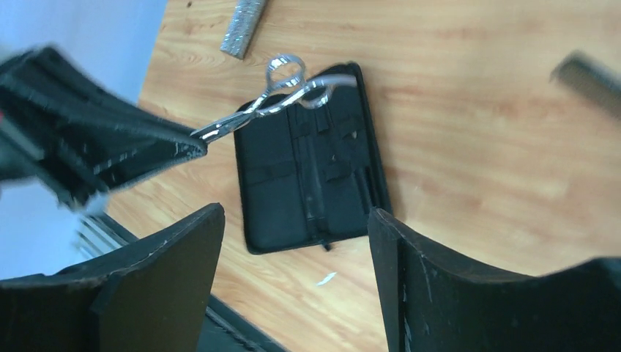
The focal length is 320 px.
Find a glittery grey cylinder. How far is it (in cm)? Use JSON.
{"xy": [236, 44], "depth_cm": 50.5}
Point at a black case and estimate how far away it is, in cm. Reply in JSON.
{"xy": [309, 163], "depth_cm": 42.7}
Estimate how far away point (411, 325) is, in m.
0.088
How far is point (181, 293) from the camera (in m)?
0.101
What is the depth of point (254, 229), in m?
0.440
